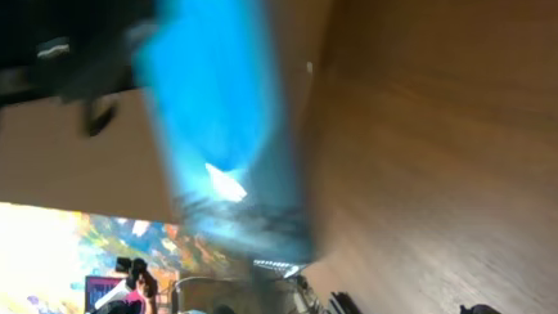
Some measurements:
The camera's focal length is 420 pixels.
Is pixel x=94, y=234 less than 200 centimeters away from where the picture was taken? Answer in JSON.
Answer:
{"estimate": false}
ok so pixel x=199, y=282 and pixel x=419, y=49, which one is further away from the camera in this shot
Answer in JSON.
Answer:
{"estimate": "pixel x=199, y=282"}
What distance separates pixel x=199, y=282 from pixel x=94, y=234? Give it in centimeters. Answer in JSON.
Answer:
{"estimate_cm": 67.4}
Work out how far pixel x=116, y=61 is from the camera's viewpoint. Give it in centimeters. Answer in JSON.
Answer:
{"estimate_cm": 14.2}
